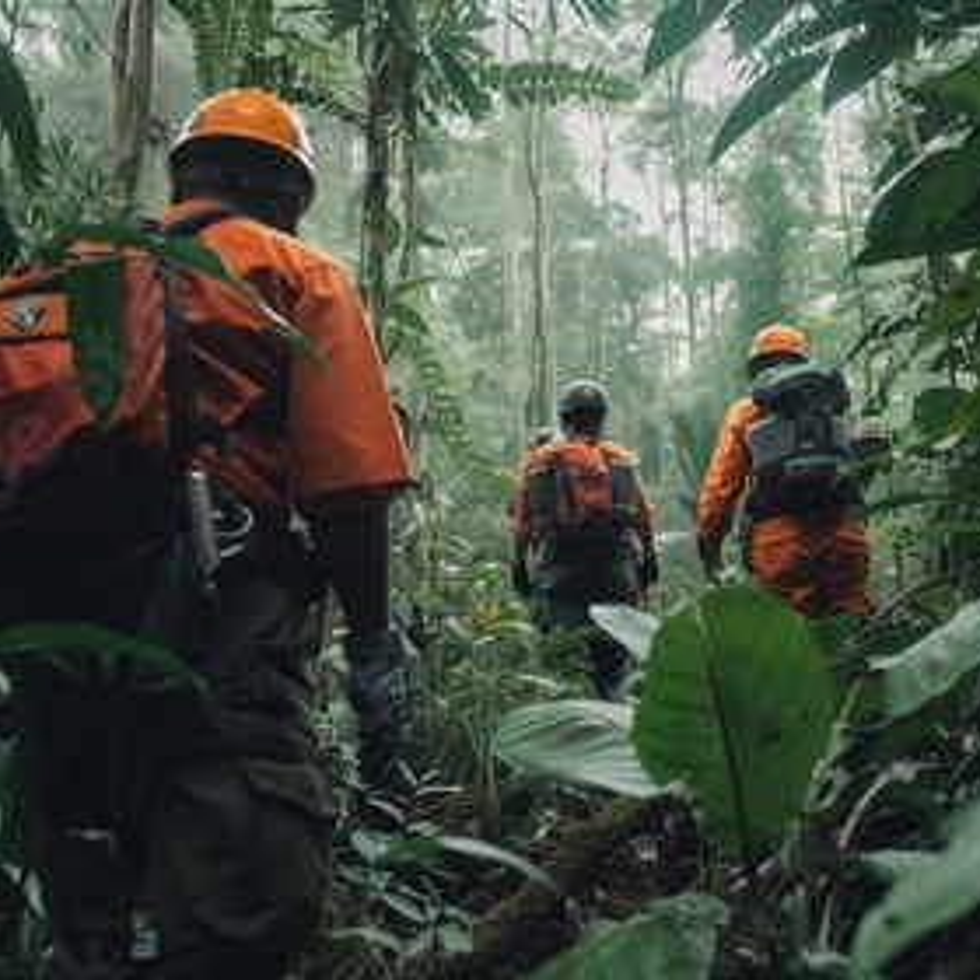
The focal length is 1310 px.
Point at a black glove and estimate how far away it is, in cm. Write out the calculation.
Location: (379, 701)
Edges: (372, 635), (383, 785)
Apparent size = sqrt((383 - 372)**2 + (785 - 635)**2) = 150 px
Real size ~ 21.5 cm
Distance = focal length * real size / apparent size = 1310 * 21.5 / 150 = 187.8 cm
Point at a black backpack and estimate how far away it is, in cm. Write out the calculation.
Location: (799, 439)
Edges: (799, 512), (803, 365)
Apparent size = sqrt((803 - 799)**2 + (512 - 365)**2) = 147 px
Real size ~ 44.3 cm
Distance = focal length * real size / apparent size = 1310 * 44.3 / 147 = 394.8 cm
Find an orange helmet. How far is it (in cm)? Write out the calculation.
Location: (253, 127)
Edges: (197, 110), (309, 152)
Apparent size = sqrt((309 - 197)**2 + (152 - 110)**2) = 120 px
Real size ~ 18.5 cm
Distance = focal length * real size / apparent size = 1310 * 18.5 / 120 = 202.0 cm
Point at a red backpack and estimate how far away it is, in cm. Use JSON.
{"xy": [57, 411], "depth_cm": 156.4}
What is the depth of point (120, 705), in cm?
163.6
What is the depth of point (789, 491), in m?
4.022
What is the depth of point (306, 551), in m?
1.842
